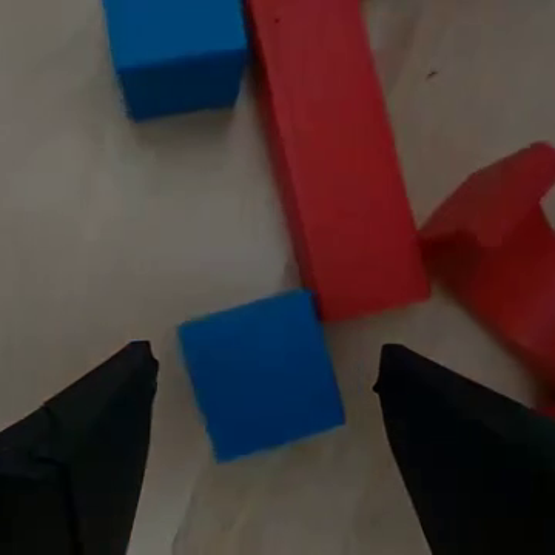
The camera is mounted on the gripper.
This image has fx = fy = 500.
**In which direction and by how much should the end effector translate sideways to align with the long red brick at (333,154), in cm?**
right: 2.0 centimeters

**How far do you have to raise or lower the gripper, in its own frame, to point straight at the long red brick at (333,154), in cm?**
up: 4.1 centimeters

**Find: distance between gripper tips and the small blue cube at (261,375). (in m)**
0.004 meters

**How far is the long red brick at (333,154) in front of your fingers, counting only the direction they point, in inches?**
1.3 inches

